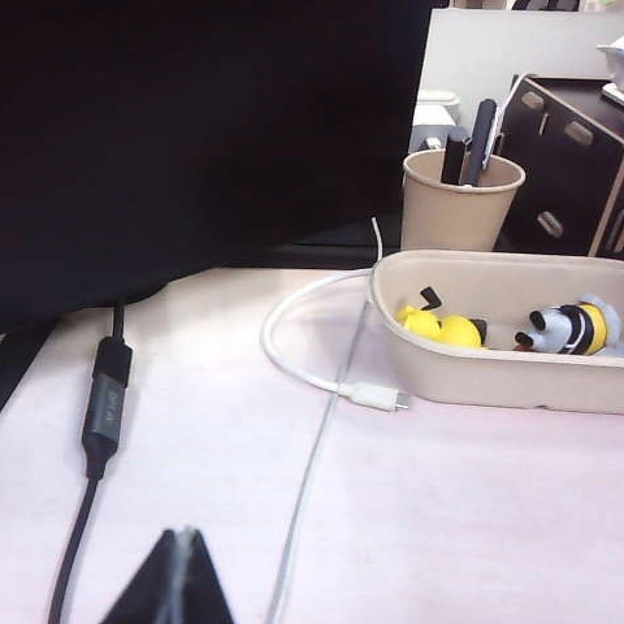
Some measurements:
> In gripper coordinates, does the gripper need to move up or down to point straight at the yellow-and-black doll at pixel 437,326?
down
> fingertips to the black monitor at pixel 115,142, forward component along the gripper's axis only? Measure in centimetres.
22.8 centimetres
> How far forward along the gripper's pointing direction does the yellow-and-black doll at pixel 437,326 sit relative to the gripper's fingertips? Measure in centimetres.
23.4 centimetres
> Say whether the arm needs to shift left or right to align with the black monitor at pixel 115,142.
left
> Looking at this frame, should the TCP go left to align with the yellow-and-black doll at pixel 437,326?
no
